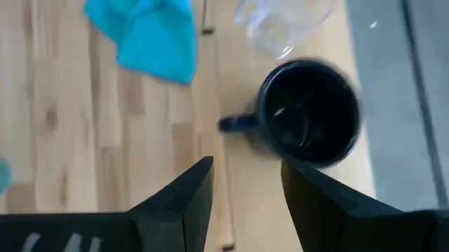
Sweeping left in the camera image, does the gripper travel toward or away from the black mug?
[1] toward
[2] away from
2
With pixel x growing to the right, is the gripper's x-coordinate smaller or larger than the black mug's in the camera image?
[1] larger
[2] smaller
2
